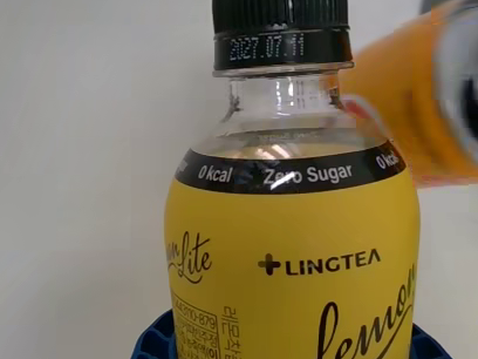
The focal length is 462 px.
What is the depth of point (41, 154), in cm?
19.3
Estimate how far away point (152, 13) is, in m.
0.219
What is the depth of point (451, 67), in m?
0.115
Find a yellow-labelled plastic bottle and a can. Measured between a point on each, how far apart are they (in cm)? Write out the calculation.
Yellow-labelled plastic bottle: at (290, 317), depth ~ 12.8 cm
Can: at (432, 111), depth ~ 11.6 cm
Difference across the image ~ 6.6 cm
Depth difference = 12.8 - 11.6 = 1.2 cm
Straight-line distance = sqrt(difference across the image**2 + depth difference**2) = sqrt(6.6**2 + 1.2**2) = 6.7 cm
